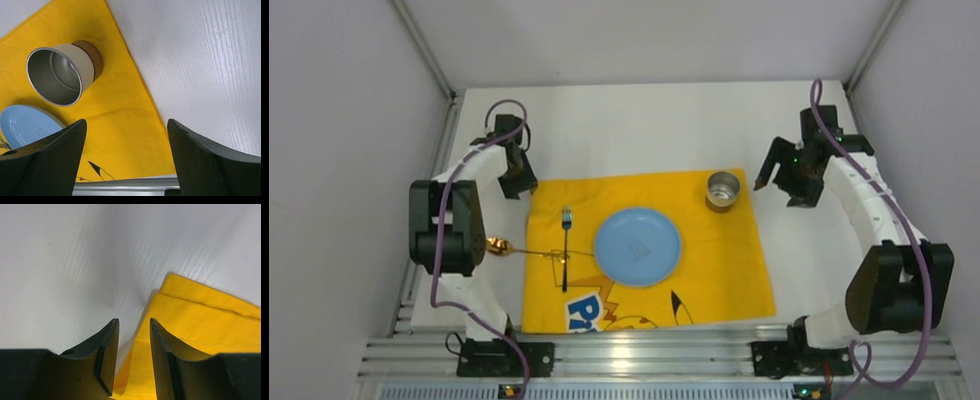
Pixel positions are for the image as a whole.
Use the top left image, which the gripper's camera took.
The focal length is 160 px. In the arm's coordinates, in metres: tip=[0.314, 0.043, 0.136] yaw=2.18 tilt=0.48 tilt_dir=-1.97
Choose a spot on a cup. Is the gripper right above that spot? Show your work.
Cup: pixel (61, 75)
Where the gripper would land: (147, 78)
Error right in the picture ≈ -0.133 m
Error up in the picture ≈ 0.004 m
Picture right, in the arm's axes = (cos(yaw), sin(yaw)) = (cos(2.18), sin(2.18)) = (-0.572, 0.820)
Picture up, in the arm's axes = (-sin(yaw), cos(yaw)) = (-0.820, -0.572)
Move = error right × picture right + error up × picture up = -0.133 × (-0.572, 0.820) + 0.004 × (-0.820, -0.572) = (0.073, -0.111) m
New position = tip + move = (0.314, 0.043) + (0.073, -0.111) = (0.387, -0.068) m
Length of the move = √(0.073² + (-0.111)²) = 0.133 m
Lined up (within 0.02 m)? 0.133 ≥ 0.02, so no
